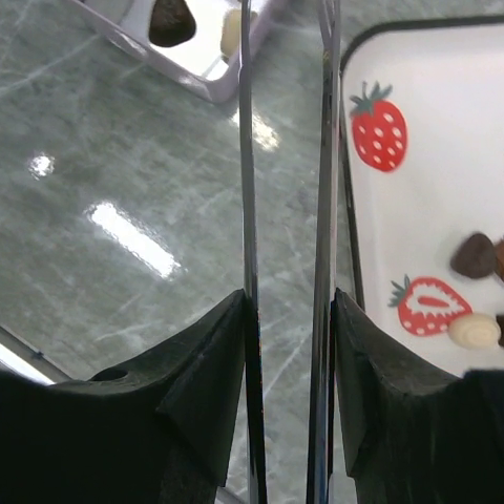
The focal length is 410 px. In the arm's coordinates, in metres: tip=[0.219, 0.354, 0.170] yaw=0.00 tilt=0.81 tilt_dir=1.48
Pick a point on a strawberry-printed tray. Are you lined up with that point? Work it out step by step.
Strawberry-printed tray: pixel (488, 126)
Where the gripper would land if it went straight down: (280, 259)
Gap right in the picture ~ 0.157 m
Gap up in the picture ~ 0.100 m
Picture right, in the arm's axes = (cos(yaw), sin(yaw)) = (cos(0.00), sin(0.00)) = (1.000, 0.000)
Picture up, in the arm's axes = (-sin(yaw), cos(yaw)) = (0.000, 1.000)
Move = gap right * picture right + gap up * picture up = 0.157 * (1.000, 0.000) + 0.100 * (0.000, 1.000) = (0.157, 0.100) m
Goal = tip + move = (0.219, 0.354) + (0.157, 0.100) = (0.376, 0.454) m
Distance to move = sqrt(0.157**2 + 0.100**2) = 0.186 m
Lined up (within 0.02 m)? 0.186 >= 0.02, so no
